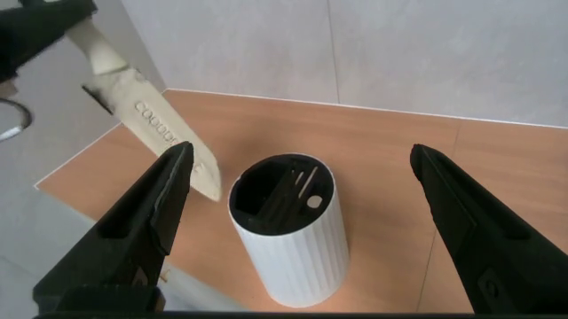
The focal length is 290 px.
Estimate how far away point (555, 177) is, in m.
0.556
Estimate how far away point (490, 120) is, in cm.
69.9
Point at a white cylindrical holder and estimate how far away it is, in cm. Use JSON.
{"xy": [290, 229], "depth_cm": 35.0}
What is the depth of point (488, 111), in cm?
68.7
